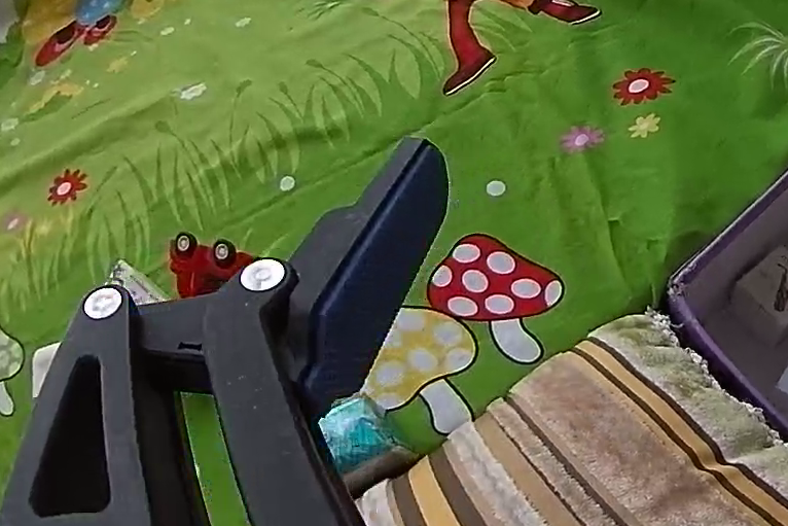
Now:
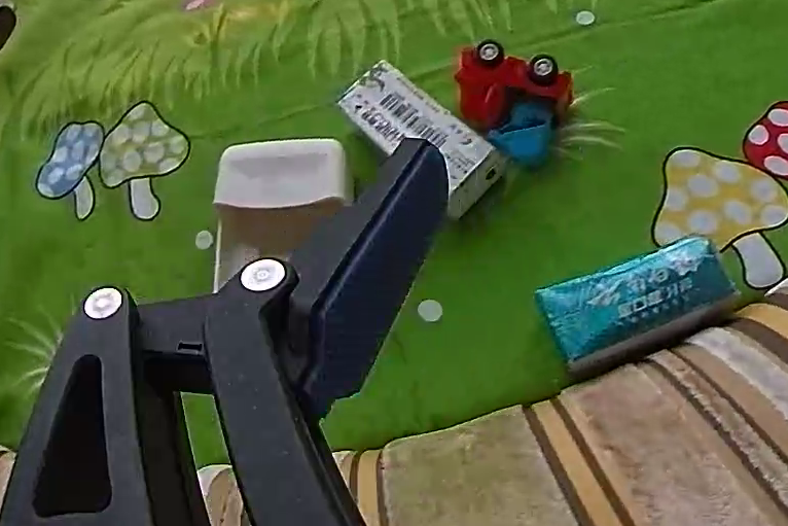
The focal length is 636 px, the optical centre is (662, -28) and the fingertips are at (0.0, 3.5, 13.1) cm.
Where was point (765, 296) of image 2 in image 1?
[439, 444]
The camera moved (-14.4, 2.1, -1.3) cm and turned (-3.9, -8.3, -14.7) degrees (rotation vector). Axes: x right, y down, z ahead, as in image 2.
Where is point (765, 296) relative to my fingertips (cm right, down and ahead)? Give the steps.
Same point in image 1: (439, 444)
Lens distortion: too large to triangulate
Estimated depth ≈ 22.7 cm
Right of the camera ≈ 4.1 cm
Down from the camera ≈ 12.9 cm
From the fingertips = (right, down, depth) − fingertips = (4.1, 12.9, 22.7) − (0.0, 3.5, 13.1) = (4.1, 9.4, 9.6) cm
Between the fingers? no
